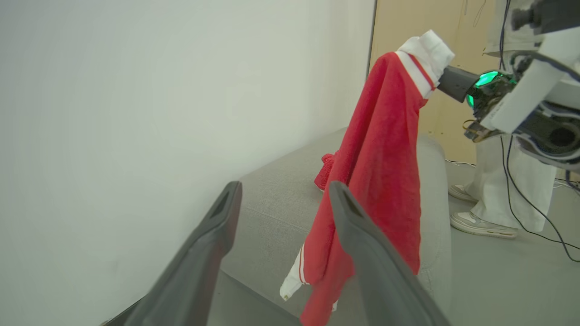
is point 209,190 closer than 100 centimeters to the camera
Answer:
Yep
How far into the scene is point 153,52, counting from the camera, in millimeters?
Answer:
446 millimeters
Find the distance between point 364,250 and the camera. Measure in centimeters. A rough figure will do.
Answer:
8 centimeters
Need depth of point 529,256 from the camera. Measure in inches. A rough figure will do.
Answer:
29 inches
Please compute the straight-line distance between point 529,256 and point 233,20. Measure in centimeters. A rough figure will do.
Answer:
126 centimeters
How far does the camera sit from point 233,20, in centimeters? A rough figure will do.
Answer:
58 centimeters
